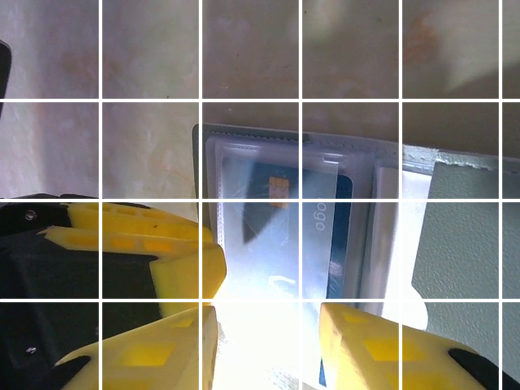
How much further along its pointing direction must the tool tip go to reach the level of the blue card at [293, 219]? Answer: 0.033m
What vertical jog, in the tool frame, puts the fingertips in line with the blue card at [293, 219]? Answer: 0.015m up
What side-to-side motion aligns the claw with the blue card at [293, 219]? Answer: 0.010m to the right
